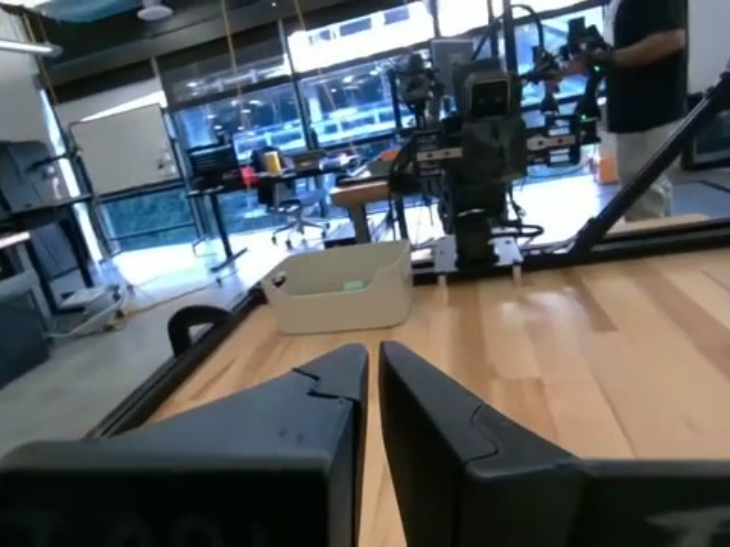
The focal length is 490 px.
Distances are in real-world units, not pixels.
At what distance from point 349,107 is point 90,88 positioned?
248.7cm

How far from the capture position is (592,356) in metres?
0.486

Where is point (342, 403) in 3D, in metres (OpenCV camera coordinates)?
(-0.003, 0.020, 0.075)

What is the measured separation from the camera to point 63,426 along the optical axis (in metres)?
2.142

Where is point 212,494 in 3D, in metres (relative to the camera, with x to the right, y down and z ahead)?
(-0.011, 0.016, 0.034)

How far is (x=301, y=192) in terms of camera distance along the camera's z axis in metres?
4.047

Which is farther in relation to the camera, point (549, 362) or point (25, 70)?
point (25, 70)

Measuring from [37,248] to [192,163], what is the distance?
1.384m

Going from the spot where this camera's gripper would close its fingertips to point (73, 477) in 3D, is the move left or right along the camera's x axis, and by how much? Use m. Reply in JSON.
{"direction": "left", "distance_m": 0.022}

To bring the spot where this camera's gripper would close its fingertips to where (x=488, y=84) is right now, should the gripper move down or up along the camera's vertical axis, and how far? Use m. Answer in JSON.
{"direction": "up", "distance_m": 0.237}

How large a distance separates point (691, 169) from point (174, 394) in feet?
14.676

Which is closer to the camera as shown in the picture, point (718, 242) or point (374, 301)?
point (374, 301)

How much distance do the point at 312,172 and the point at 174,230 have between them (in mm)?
1673

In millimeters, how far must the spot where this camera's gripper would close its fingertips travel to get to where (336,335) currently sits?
538

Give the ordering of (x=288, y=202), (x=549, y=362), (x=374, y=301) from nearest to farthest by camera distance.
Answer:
1. (x=549, y=362)
2. (x=374, y=301)
3. (x=288, y=202)

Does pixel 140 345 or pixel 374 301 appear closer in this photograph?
pixel 374 301

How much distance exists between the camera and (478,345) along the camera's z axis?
1.791 ft

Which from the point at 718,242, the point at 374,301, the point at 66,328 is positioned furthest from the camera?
the point at 66,328

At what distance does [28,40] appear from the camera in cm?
414.6

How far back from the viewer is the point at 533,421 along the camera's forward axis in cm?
40.7

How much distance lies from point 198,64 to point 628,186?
4.437 meters

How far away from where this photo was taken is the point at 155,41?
4.292 metres

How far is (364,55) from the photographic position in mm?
4099

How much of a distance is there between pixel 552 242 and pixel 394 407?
2.425 feet

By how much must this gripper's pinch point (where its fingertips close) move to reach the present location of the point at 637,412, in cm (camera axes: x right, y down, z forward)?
(21.0, 8.8, 28.8)

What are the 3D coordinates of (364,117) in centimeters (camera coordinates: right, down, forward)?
(-1.5, -129.7, 413.0)

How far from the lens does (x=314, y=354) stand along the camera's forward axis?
59.4 centimetres
